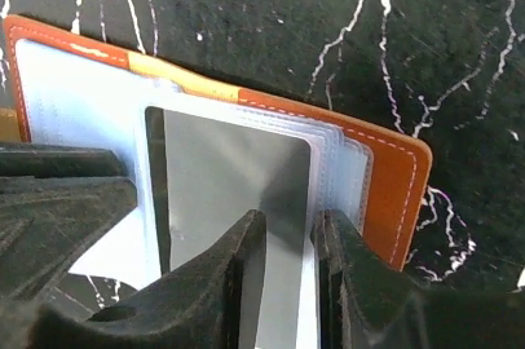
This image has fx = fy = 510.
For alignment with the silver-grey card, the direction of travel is left.
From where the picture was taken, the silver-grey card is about 16.2 cm away.
